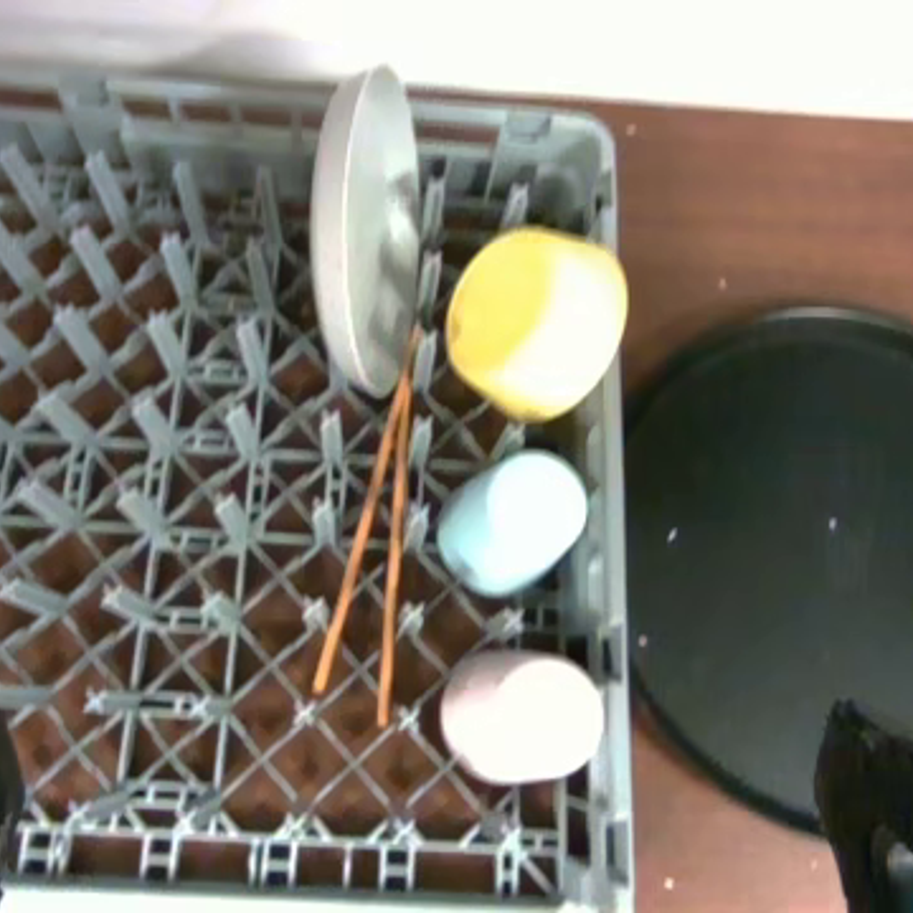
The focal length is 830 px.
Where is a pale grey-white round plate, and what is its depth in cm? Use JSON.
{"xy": [381, 257], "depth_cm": 52.9}
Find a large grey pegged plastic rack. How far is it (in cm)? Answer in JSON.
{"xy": [26, 498], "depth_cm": 47.1}
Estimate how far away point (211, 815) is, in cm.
46.3
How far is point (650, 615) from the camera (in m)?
0.533
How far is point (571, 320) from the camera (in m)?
0.461
